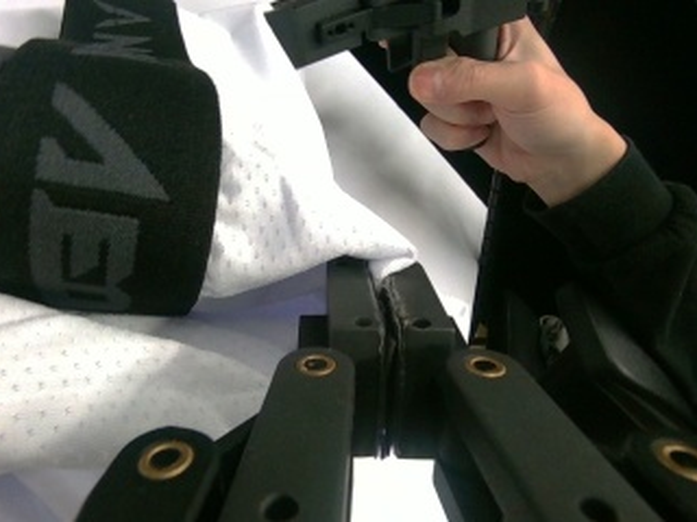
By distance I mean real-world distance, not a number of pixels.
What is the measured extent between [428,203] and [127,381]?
28.8cm

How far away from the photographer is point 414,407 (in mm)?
83

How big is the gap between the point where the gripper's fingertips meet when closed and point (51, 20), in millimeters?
168

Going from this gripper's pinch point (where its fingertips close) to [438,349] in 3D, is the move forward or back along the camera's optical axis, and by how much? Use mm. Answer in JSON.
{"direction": "back", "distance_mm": 32}

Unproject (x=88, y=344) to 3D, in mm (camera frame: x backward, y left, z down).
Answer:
(-84, 48, 15)

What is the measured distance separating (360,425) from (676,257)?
0.940ft

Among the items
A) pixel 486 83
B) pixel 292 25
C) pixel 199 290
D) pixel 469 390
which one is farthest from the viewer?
pixel 486 83

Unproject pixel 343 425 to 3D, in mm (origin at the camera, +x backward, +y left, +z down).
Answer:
(-60, 1, 21)

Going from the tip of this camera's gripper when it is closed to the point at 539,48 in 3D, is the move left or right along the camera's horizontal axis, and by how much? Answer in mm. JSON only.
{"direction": "right", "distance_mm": 94}

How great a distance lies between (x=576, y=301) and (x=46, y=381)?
32.4cm

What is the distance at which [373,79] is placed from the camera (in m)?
0.40

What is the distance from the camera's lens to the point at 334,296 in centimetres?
9.3

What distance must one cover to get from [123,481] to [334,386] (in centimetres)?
2.9

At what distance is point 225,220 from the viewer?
0.316 ft

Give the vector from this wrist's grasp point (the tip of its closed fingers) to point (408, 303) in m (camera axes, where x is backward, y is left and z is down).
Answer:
(0.023, -0.007, 0.001)

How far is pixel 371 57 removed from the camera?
43.4 cm

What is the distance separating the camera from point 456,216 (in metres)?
0.38

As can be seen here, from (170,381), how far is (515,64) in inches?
8.58

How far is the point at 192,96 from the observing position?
0.323 feet

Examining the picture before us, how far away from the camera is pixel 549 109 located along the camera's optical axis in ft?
0.79

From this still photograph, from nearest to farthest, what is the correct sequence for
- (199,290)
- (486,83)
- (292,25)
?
(199,290), (292,25), (486,83)

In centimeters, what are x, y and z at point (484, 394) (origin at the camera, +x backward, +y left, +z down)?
(-6.7, -1.9, 1.9)

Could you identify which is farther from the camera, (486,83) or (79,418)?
(486,83)

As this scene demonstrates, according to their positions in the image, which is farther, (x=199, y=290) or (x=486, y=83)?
(x=486, y=83)

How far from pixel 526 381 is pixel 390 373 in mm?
23

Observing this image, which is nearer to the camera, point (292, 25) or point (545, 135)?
point (292, 25)

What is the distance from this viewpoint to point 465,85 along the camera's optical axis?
0.23 metres
